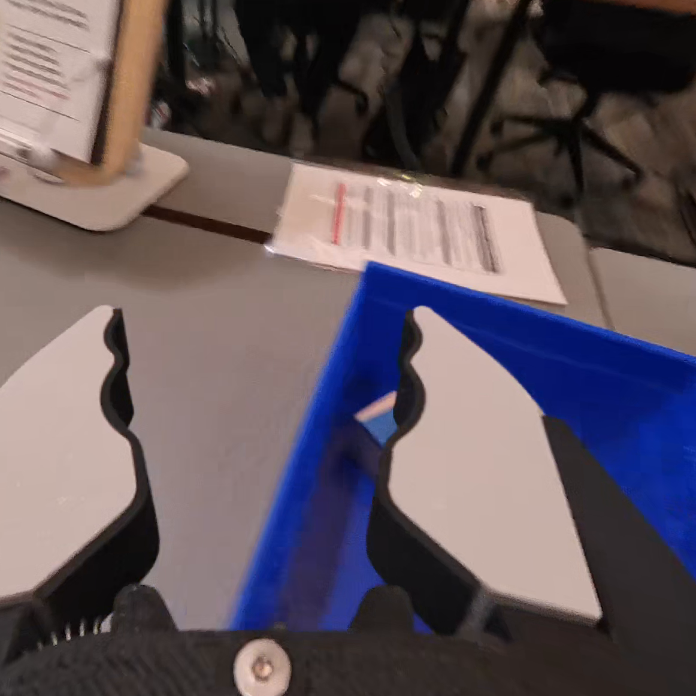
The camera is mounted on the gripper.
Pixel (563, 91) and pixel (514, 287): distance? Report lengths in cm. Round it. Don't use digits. Three hundred four centimetres.
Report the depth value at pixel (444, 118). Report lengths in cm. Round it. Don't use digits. Two hundred forty-four centimetres.
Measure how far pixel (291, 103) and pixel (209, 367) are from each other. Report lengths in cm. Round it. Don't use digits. Two hundred nineteen centimetres.
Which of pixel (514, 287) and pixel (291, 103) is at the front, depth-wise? Pixel (514, 287).
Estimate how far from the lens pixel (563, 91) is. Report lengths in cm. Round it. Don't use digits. Two hundred ninety-nine centimetres.
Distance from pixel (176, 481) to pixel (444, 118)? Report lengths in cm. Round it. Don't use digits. Two hundred fifty-two centimetres.
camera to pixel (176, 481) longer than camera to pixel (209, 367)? No.
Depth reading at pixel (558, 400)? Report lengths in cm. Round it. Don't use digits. Thirty-six centimetres.
